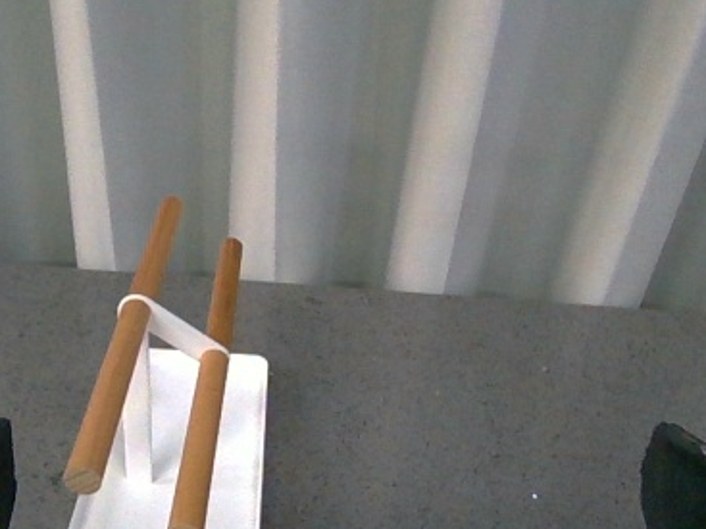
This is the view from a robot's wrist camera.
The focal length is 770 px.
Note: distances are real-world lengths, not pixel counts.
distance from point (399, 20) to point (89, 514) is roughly 41.9 centimeters
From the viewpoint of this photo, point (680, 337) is 68.7 centimeters away.
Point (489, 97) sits 61.0 centimeters from the camera.
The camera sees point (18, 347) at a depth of 56.0 centimeters.
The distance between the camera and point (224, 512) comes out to 44.3 centimeters.
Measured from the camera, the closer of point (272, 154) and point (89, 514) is point (89, 514).
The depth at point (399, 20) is 60.1 centimeters.
